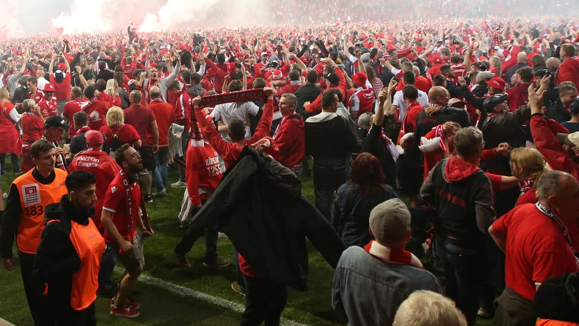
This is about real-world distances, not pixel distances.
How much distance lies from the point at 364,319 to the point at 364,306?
3.5 inches

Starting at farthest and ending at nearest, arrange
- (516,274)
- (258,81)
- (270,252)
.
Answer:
(258,81)
(270,252)
(516,274)

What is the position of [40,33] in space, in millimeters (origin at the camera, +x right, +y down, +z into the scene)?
(-27264, -14132, 66459)

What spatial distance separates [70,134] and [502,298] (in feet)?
27.0

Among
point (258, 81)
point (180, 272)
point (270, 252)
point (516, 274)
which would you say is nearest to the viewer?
point (516, 274)

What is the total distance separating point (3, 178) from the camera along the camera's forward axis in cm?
1191

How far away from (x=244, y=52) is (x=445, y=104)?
14528 mm

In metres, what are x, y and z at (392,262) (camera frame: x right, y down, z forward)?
(0.56, 0.54, 3.22)

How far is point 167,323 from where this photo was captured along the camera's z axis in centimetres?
582

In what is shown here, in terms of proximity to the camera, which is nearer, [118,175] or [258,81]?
[118,175]

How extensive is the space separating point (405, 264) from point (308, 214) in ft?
4.77

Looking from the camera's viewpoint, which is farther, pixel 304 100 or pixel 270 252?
pixel 304 100

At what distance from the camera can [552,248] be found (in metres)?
3.44

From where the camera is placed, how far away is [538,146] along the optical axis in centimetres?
561

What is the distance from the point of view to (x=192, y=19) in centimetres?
6512

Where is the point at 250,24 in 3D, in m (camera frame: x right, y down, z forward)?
(-4.35, -15.29, 67.29)

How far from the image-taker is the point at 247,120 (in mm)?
9055

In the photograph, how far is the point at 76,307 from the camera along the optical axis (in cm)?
416

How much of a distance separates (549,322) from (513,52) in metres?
12.5

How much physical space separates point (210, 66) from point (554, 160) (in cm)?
1090

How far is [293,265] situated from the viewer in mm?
4532

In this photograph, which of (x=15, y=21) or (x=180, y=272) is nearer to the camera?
(x=180, y=272)

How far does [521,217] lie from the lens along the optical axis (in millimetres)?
3728
